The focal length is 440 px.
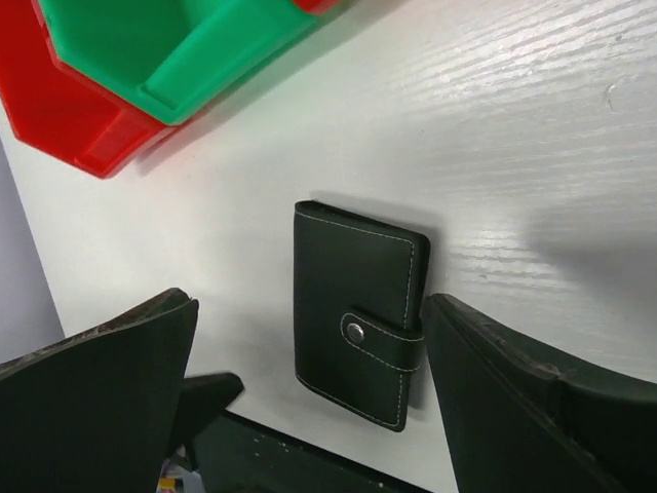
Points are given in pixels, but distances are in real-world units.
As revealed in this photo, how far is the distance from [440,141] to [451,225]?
3.5cm

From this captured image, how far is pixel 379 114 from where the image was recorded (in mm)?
198

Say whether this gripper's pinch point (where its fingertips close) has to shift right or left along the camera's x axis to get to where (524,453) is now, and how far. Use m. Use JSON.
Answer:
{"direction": "right", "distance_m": 0.042}

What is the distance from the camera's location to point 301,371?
0.258 metres

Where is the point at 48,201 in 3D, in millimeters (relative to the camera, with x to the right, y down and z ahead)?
(-343, -55, 527)

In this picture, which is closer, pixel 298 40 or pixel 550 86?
pixel 550 86

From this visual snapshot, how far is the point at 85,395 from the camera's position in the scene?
0.077 meters

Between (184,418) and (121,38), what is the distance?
0.210m

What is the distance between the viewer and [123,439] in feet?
0.303

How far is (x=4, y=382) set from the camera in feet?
0.217

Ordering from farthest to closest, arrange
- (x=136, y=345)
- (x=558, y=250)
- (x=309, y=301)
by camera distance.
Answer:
(x=309, y=301), (x=558, y=250), (x=136, y=345)

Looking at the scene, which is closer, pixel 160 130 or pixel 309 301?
pixel 309 301

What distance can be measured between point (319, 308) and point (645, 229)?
143mm

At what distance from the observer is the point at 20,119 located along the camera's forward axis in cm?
29.4

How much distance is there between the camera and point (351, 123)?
0.209m

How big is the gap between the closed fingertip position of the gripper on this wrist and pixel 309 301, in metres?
0.088

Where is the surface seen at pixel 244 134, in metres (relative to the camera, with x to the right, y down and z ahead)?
(-0.050, -0.067, 0.260)

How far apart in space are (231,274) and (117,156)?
114 millimetres

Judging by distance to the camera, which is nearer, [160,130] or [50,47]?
[50,47]

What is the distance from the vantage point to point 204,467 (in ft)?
1.413

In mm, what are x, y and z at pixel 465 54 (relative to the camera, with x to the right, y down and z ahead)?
(51, -72, 167)

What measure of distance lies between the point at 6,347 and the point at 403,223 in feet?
2.256

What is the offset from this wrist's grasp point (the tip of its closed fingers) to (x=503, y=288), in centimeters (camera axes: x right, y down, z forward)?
(7.9, -0.1, 3.4)

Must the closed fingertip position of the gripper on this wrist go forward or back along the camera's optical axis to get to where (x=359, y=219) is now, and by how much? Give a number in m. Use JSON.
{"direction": "forward", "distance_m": 0.060}

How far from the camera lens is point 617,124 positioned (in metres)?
0.143

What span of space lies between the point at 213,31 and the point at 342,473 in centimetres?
26.8

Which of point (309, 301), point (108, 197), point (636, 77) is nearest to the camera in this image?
point (636, 77)
